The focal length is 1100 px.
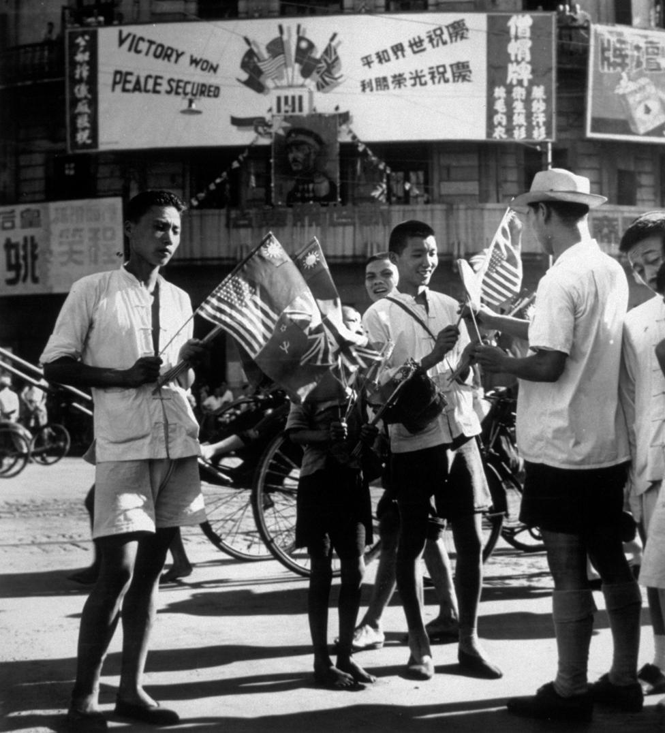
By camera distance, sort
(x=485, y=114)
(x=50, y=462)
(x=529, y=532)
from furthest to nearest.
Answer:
(x=485, y=114), (x=50, y=462), (x=529, y=532)

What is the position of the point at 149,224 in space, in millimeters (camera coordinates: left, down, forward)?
(663, -515, 3973)

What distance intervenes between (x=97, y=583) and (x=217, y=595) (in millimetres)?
2289

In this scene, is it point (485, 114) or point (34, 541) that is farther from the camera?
point (485, 114)

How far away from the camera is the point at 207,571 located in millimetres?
6695

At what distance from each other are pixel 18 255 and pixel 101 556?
66.3ft

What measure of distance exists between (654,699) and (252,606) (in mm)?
2326

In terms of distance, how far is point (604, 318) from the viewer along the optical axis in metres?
3.98

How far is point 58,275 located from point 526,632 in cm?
1918

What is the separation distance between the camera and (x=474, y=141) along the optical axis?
23234mm

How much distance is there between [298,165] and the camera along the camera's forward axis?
22.9 meters

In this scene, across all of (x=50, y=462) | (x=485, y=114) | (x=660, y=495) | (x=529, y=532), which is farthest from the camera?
(x=485, y=114)

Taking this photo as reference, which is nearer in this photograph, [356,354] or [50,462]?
[356,354]

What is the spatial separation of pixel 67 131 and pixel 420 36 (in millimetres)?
7678

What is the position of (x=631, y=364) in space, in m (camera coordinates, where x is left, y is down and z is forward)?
(-1.10, -0.01, 4.03)

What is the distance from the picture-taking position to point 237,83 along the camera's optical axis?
23.0m

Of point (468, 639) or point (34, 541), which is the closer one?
point (468, 639)

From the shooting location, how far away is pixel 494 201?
23.9 meters

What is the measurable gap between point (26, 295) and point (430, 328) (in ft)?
64.4

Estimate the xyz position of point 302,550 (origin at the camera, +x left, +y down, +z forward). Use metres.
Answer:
(0.19, 1.18, 7.05)

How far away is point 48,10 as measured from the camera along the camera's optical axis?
24.1 m

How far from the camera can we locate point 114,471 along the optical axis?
12.6 feet

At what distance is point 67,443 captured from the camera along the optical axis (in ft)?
56.0
